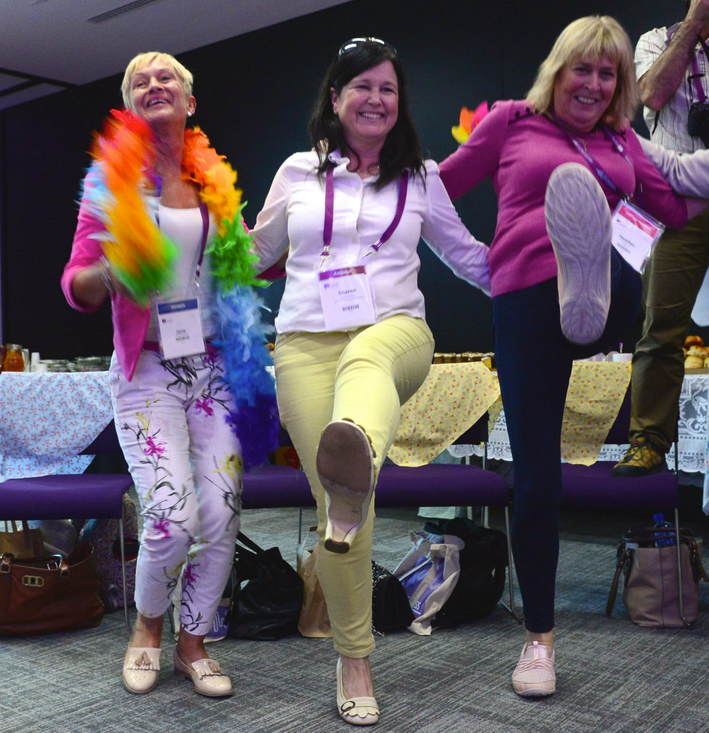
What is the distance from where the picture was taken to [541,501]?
76.4 inches

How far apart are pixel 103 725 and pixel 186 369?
33.7 inches

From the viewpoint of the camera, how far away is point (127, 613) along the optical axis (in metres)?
2.82

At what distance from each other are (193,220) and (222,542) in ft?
2.69

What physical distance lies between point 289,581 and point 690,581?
52.6 inches

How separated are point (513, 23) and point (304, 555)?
410cm

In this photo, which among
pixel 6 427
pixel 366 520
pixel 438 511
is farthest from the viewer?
pixel 438 511

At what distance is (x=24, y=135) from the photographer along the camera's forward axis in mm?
8727

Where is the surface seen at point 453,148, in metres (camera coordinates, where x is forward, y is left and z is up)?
(5.65, -0.70, 1.53)

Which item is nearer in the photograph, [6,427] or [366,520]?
[366,520]

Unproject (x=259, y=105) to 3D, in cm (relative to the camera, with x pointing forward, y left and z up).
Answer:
(682, 81, 222)

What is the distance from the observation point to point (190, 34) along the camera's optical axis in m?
7.04

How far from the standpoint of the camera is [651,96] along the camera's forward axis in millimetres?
2547

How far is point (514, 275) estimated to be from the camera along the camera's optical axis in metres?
1.92

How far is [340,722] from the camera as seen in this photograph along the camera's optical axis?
1867 mm

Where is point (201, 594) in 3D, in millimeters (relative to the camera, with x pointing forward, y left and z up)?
(2053, 391, -584)

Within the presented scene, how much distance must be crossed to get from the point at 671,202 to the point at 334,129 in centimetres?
95

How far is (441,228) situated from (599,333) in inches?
19.5

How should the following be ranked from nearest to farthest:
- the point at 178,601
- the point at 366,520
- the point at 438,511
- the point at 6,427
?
the point at 366,520 → the point at 178,601 → the point at 6,427 → the point at 438,511

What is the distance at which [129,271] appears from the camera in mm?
1821

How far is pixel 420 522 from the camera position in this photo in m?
4.69

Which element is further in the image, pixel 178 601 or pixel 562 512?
pixel 562 512
